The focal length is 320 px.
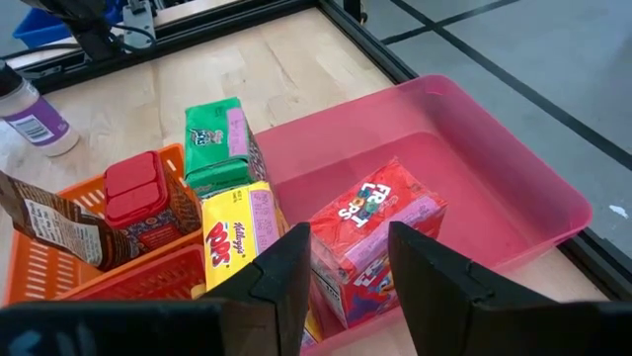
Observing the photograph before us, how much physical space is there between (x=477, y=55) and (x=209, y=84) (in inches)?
66.81

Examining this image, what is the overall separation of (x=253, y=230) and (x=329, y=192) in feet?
0.551

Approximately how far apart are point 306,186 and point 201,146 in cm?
13.7

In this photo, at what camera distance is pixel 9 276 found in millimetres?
236

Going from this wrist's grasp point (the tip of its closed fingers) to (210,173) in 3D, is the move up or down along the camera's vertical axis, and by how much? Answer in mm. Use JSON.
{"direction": "up", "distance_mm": 23}

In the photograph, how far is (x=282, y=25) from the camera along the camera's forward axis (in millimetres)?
541

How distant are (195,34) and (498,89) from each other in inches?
58.12

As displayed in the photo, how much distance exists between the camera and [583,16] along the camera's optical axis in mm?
1824

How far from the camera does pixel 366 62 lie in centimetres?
44.7

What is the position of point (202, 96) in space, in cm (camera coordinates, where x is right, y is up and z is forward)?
(-16.1, 11.7, 44.7)

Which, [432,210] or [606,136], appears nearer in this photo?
[432,210]

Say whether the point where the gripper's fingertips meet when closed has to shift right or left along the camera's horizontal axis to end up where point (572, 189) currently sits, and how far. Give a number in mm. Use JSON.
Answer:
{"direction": "right", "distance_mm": 161}

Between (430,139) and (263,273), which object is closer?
(263,273)

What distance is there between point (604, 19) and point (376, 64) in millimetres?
2160

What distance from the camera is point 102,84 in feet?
1.641

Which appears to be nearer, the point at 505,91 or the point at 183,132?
the point at 183,132

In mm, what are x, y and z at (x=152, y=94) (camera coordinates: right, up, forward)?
(-243, 126, 466)

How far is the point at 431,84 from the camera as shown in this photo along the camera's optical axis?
1.010 feet

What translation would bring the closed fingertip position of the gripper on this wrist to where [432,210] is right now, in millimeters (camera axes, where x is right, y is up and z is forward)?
(47, 4, 52)

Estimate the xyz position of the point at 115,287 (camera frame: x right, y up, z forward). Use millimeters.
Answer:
(-147, -77, 229)

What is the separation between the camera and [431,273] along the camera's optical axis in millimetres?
74

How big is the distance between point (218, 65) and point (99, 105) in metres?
0.183

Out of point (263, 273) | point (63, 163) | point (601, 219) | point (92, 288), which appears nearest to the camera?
point (263, 273)

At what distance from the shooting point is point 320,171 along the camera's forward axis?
33.6 cm

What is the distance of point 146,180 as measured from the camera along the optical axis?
24.6 cm

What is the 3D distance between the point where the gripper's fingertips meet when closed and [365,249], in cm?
4.3

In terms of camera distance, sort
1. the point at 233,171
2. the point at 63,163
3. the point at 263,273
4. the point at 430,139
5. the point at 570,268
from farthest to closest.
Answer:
the point at 63,163, the point at 430,139, the point at 570,268, the point at 233,171, the point at 263,273
